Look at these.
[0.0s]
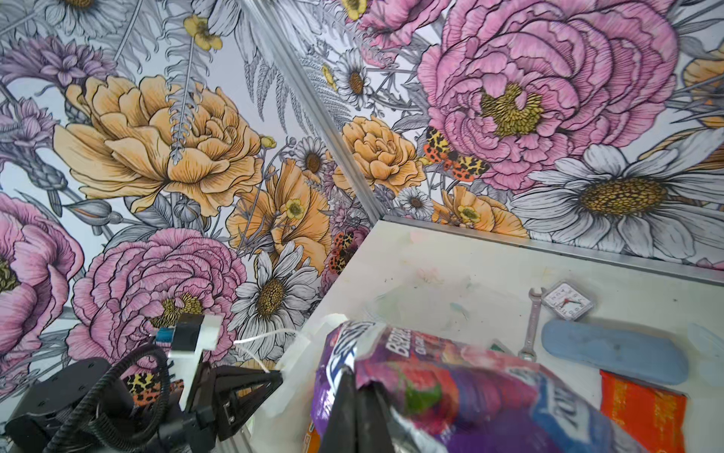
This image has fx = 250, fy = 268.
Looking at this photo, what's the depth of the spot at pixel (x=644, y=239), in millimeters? Seen from the camera, the spot at pixel (x=644, y=239) lies at a depth of 455mm.
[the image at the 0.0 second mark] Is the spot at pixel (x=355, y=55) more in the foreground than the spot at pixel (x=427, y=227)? Yes
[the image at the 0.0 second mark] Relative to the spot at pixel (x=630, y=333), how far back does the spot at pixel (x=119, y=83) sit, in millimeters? The distance from the camera to the spot at pixel (x=119, y=83) exceeds that to the spot at pixel (x=630, y=333) by 87mm.
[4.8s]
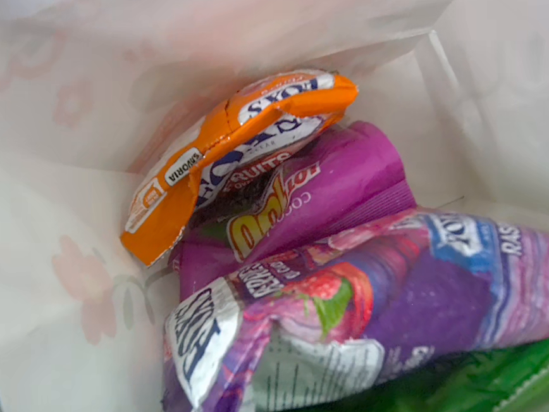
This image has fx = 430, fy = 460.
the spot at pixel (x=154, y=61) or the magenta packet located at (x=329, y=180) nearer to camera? Out of the spot at pixel (x=154, y=61) and the magenta packet located at (x=329, y=180), closest to the camera is the spot at pixel (x=154, y=61).
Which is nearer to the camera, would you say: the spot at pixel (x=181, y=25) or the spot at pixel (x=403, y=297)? Looking at the spot at pixel (x=181, y=25) and the spot at pixel (x=403, y=297), what sits nearer the lens is the spot at pixel (x=403, y=297).
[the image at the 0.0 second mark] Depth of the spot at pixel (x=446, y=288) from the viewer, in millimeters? By my estimate, the spot at pixel (x=446, y=288) is 625mm from the camera.
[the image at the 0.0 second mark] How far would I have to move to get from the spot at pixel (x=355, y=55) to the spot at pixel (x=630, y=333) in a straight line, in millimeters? The real-world distance between the spot at pixel (x=355, y=55) and the spot at pixel (x=630, y=333) is approximately 678mm.
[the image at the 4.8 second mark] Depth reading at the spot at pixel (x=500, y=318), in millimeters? Along the camera's viewing axis, the spot at pixel (x=500, y=318) is 110mm out.
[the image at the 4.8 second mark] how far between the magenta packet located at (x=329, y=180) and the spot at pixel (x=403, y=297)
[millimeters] The magenta packet located at (x=329, y=180) and the spot at pixel (x=403, y=297) sit about 90mm from each other.
